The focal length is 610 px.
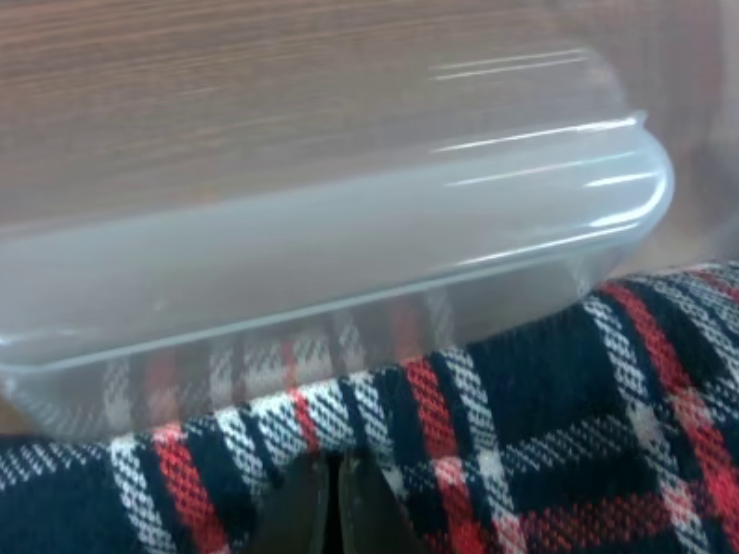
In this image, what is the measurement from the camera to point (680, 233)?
200 mm

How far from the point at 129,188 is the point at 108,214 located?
1.0 centimetres

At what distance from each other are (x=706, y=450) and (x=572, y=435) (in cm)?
2.0

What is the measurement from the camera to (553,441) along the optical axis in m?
0.095

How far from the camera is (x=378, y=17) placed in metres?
0.216

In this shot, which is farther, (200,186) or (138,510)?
(200,186)

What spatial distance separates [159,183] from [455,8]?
129 millimetres

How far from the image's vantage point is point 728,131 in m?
0.221

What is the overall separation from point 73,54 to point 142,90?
26 mm

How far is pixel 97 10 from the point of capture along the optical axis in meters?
0.195

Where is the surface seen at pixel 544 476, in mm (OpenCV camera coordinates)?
(26, 30, 93)

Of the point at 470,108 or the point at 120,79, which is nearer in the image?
the point at 120,79

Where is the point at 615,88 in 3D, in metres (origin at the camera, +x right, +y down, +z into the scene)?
(0.089, -0.069, 0.222)

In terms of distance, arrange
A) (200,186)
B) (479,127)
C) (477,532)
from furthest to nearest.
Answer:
(479,127) > (200,186) > (477,532)

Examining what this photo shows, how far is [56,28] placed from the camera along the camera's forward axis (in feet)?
0.623

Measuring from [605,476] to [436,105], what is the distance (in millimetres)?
144

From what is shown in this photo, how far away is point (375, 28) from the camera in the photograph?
214mm

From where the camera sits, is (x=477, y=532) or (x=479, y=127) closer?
(x=477, y=532)

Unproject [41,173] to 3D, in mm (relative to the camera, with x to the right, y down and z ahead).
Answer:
(-96, -30, 171)

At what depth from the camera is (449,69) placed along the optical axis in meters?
0.213

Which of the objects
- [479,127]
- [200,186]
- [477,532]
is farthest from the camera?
[479,127]

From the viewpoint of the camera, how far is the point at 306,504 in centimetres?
7.3
